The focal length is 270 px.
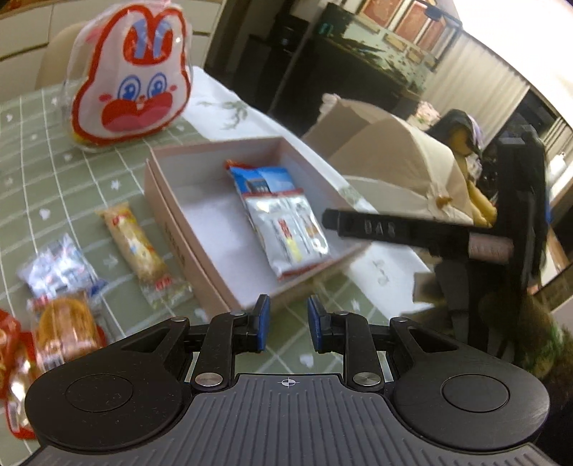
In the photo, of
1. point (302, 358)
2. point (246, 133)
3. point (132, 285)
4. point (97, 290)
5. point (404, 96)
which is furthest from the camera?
point (404, 96)

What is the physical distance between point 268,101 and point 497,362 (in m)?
2.519

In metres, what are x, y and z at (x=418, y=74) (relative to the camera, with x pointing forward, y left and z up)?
(1.503, -0.941, 1.167)

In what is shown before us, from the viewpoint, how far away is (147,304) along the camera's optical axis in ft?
0.702

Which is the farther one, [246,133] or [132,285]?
[246,133]

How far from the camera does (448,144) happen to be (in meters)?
1.548

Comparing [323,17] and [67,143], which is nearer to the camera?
[67,143]

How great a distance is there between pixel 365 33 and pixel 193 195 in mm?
2219

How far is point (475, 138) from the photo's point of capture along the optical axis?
4.747ft

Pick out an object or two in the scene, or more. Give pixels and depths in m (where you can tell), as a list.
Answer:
- wrapped round bun [66, 330]: 0.136 m
- long yellow wrapped snack [138, 247]: 0.223 m
- red packet [235, 166]: 0.339 m
- blue packet [263, 181]: 0.327 m
- rabbit-face bag [133, 77]: 0.253 m
- tabletop [54, 186]

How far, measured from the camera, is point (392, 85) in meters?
1.558

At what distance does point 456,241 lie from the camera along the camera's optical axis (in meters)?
0.134

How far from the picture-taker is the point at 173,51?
28.3 cm

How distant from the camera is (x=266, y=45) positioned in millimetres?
1739

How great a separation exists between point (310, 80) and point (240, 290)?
86.33 inches

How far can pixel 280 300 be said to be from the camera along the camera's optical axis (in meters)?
0.231

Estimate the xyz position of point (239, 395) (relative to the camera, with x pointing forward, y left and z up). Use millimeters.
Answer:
(55, 11, -38)

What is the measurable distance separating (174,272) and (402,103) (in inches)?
76.02
